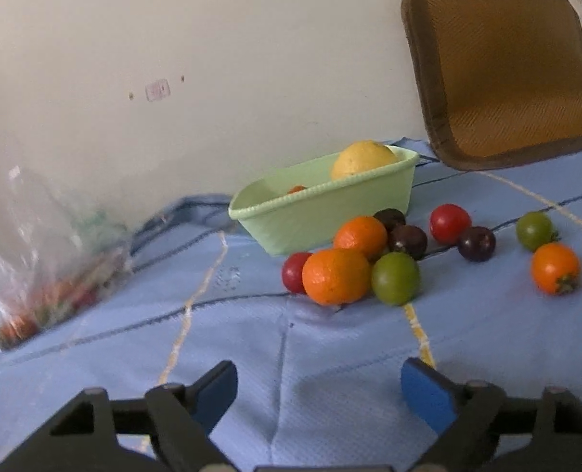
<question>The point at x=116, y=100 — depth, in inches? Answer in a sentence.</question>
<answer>The point at x=116, y=100 has a depth from the camera of 17.3 inches.</answer>
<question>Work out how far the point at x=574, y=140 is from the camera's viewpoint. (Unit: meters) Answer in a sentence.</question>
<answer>The point at x=574, y=140 has a depth from the camera of 0.360 meters.</answer>
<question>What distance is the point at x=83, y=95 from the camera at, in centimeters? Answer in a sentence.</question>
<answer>The distance between the lens and the point at x=83, y=95 is 43.0 centimeters.</answer>
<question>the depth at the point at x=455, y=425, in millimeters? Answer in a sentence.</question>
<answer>Looking through the camera, the point at x=455, y=425 is about 68 millimeters away.</answer>
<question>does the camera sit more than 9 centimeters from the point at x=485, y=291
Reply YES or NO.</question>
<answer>YES</answer>
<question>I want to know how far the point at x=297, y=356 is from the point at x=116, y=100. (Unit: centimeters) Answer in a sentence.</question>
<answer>distance from the point at x=297, y=356 to the point at x=116, y=100 is roughly 44.2 centimeters</answer>
